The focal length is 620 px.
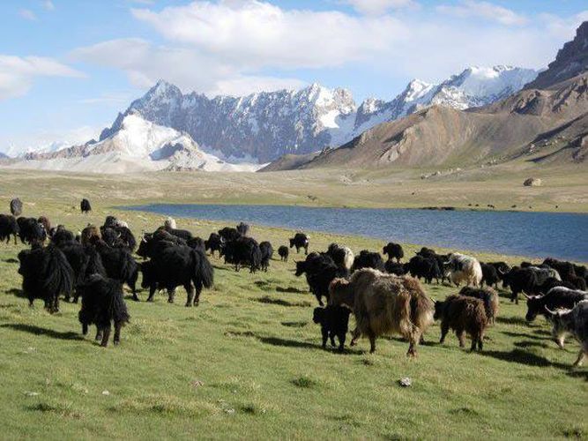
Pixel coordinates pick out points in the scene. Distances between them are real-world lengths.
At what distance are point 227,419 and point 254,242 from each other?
736 inches

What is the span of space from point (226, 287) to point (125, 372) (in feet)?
38.8

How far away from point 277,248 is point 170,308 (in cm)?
2124

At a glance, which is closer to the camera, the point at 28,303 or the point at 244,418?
the point at 244,418

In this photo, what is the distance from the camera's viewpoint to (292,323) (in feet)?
56.9

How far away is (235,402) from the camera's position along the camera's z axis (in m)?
9.82

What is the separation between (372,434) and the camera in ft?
29.9

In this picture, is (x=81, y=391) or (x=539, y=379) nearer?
(x=81, y=391)

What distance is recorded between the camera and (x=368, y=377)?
12156 millimetres

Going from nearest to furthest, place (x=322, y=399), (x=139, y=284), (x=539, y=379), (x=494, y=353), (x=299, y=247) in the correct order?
1. (x=322, y=399)
2. (x=539, y=379)
3. (x=494, y=353)
4. (x=139, y=284)
5. (x=299, y=247)

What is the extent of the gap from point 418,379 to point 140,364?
17.5 feet

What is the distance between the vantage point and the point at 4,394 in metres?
9.14

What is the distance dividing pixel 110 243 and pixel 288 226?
5365cm

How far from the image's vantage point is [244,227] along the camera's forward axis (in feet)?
130

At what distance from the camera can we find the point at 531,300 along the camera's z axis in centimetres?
2027

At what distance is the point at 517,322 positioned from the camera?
67.6 feet

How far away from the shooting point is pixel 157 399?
9.44 meters

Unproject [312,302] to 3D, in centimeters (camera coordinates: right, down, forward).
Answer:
(64, 285, 2159)

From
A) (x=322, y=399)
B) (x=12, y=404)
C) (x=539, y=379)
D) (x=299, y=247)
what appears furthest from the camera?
(x=299, y=247)

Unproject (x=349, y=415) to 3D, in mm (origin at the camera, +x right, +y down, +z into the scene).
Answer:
(872, 3067, 9805)

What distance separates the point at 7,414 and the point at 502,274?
24581 mm

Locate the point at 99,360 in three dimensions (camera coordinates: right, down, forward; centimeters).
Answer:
(-355, 255, 1138)
